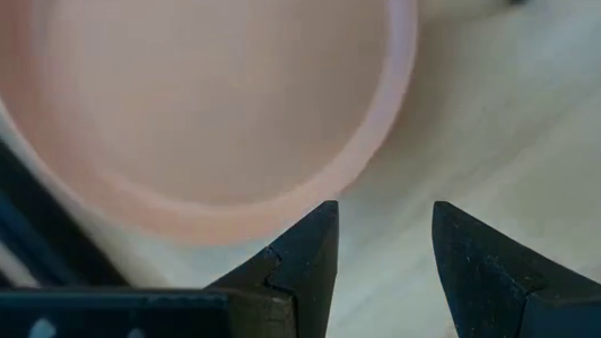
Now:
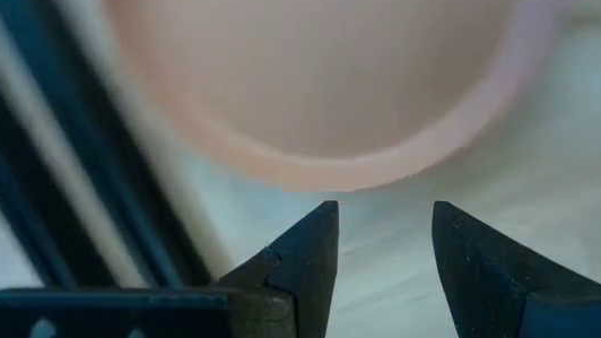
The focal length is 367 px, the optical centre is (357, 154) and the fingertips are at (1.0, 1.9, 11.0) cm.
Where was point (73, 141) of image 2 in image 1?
[7, 242]
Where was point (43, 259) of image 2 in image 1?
out of view
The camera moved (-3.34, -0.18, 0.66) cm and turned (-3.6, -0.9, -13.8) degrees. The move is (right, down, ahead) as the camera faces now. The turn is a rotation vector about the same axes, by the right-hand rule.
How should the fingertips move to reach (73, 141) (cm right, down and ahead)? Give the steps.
In image 1: (7, 242)
Lens distortion: small
With the camera's turn undone = (7, 242) rotated by (3.6, 0.9, 13.8) degrees = (12, 134)
Disparity in x = 12 − 73 = -61 px
Pixels from centre = 12 − 357 = -345 px
Depth = (focal length × move right − pixels from centre × move ahead) / disparity = (367 × (-3.34) − (-345) × 0.66) / (-61) = (-1225.78 − (-227.7)) / (-61) = -998.08 / (-61) = 16.4 cm
Right of the camera = (x − centre x) × depth / focal length = (73 − 357) × 16.4 / 367 = -12.7 cm
Down from the camera = (y − centre y) × depth / focal length = (141 − 154) × 16.4 / 367 = -0.6 cm
Offset = (right, down, depth) − fingertips = (-12.7, -0.6, 16.4) − (1.0, 1.9, 11.0) = (-13.7, -2.5, 5.4) cm
Between the fingers? no
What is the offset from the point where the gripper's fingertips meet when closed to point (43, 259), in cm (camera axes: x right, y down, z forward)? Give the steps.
In image 1: out of view, so can't triangulate
Depth ≈ 18.4 cm
Right of the camera ≈ -16.0 cm
Down from the camera ≈ 5.3 cm
Offset = (right, down, depth) − fingertips = (-16.0, 5.3, 18.4) − (1.0, 1.9, 11.0) = (-17.0, 3.4, 7.4) cm
Between the fingers? no
